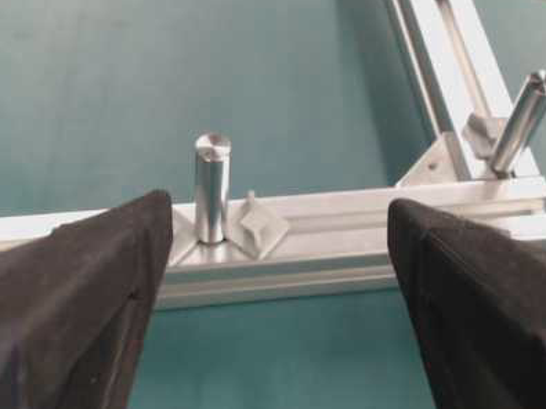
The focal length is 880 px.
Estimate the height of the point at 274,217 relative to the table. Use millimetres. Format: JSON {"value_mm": 33}
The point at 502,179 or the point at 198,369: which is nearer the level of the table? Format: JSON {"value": "point at 198,369"}
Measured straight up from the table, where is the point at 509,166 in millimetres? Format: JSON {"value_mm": 34}
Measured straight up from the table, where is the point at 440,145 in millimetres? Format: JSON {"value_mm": 21}
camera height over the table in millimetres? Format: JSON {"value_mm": 311}
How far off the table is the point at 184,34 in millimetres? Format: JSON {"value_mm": 0}
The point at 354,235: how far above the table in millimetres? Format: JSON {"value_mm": 27}
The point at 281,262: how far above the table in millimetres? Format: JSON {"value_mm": 27}
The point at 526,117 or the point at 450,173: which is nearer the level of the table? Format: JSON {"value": "point at 450,173"}
